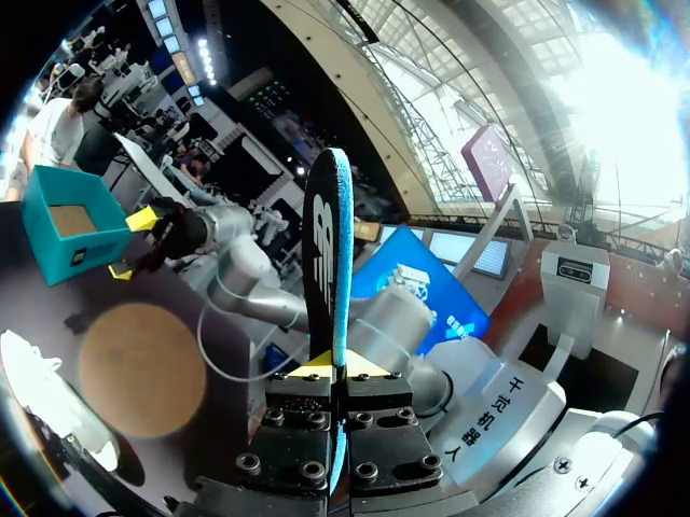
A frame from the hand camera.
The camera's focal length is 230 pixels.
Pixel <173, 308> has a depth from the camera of 643 millimetres.
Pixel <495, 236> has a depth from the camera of 2684 millimetres.
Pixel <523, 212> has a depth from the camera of 1991 millimetres.
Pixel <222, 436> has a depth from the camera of 384 millimetres.
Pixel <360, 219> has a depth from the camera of 6219 millimetres.
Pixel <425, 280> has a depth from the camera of 1429 millimetres.
